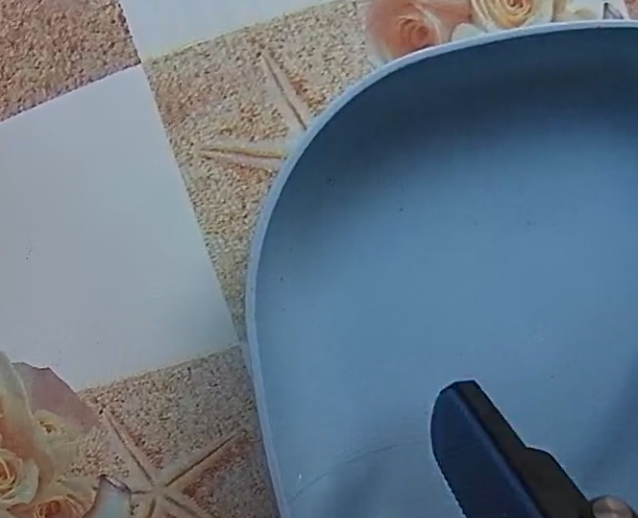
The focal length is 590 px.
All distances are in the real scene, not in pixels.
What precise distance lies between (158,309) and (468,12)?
0.086 m

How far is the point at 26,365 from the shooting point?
0.107 metres

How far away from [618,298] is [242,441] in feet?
0.291

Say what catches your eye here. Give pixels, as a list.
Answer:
- blue plate (511, 298)

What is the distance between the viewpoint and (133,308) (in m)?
0.109

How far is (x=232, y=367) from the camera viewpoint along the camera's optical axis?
114 mm

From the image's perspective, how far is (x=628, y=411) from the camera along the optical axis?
12.8 centimetres

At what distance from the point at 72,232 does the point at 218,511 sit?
0.222ft

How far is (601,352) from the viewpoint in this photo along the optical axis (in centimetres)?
12.4

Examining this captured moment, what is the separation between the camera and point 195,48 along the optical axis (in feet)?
0.340

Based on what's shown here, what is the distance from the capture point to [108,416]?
112mm

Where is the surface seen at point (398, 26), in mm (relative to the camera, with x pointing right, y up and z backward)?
(17, 45, -110)

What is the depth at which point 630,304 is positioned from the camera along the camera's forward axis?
124 millimetres

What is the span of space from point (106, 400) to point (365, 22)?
0.091 m

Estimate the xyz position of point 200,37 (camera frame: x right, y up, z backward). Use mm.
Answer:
(-21, 42, -104)
